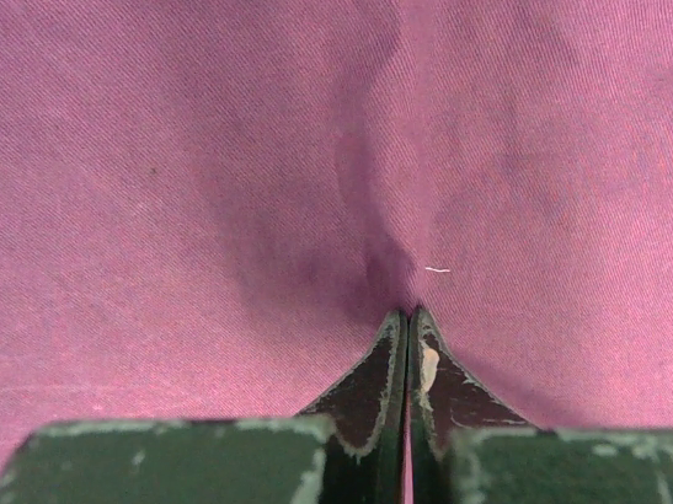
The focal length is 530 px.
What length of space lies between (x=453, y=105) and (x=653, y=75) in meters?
0.050

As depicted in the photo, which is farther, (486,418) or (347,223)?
(347,223)

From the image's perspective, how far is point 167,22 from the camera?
11.5cm

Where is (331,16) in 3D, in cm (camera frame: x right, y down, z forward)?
(-0.1, -5.0, 11.4)

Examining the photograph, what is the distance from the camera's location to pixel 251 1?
0.113m

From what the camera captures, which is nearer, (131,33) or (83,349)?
(131,33)

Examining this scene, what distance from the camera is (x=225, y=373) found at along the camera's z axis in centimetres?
15.6

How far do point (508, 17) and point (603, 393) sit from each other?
0.121m

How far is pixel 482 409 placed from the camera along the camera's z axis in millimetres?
77

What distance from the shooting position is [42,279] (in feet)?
0.468

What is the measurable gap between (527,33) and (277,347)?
10.3 centimetres

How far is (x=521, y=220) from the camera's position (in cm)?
13.5

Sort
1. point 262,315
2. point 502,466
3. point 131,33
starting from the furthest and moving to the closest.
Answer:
point 262,315 > point 131,33 > point 502,466

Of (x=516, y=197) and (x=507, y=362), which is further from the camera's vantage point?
(x=507, y=362)

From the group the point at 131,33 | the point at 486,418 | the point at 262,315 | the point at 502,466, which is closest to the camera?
the point at 502,466

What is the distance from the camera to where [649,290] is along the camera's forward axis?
14.6 centimetres

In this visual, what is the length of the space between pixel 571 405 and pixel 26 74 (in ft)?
0.563

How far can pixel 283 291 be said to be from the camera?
0.145 meters

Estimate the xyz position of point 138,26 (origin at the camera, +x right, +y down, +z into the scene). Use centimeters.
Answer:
(-4.0, -4.6, 11.5)

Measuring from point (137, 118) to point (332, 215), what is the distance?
48 mm

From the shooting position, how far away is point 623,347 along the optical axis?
15.5 centimetres

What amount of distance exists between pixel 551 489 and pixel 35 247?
0.138m

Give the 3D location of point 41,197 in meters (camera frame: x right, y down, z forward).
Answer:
(-0.067, -0.013, 0.133)
